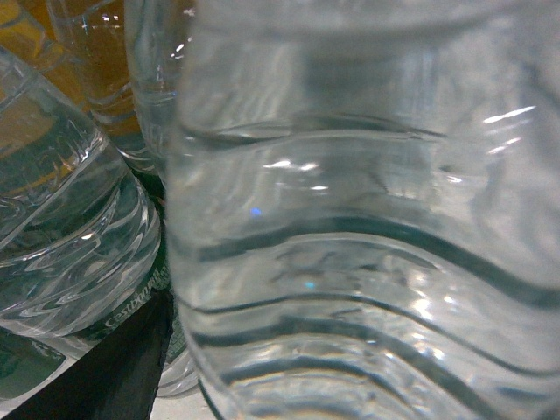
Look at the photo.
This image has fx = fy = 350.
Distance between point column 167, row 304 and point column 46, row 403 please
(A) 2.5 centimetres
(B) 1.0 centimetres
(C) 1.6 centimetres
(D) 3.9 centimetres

(D)

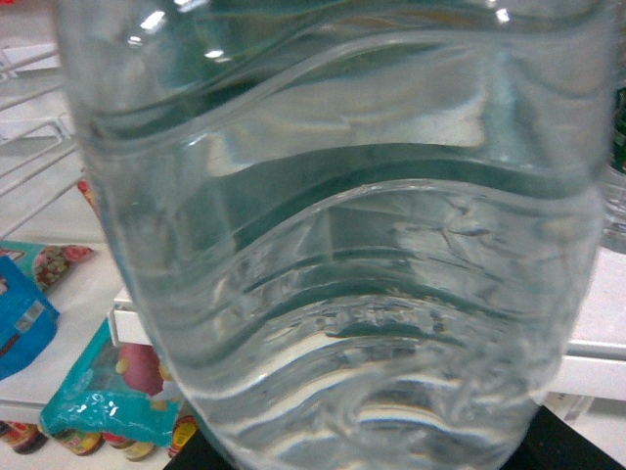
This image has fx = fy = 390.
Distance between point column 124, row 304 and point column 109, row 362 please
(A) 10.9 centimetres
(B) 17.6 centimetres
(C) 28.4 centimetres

(C)

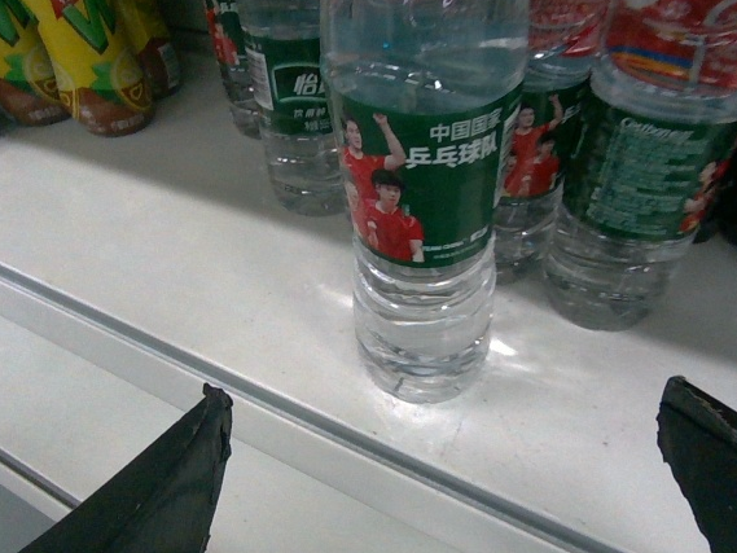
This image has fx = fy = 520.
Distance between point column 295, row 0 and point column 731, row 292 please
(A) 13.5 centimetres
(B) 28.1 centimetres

(B)

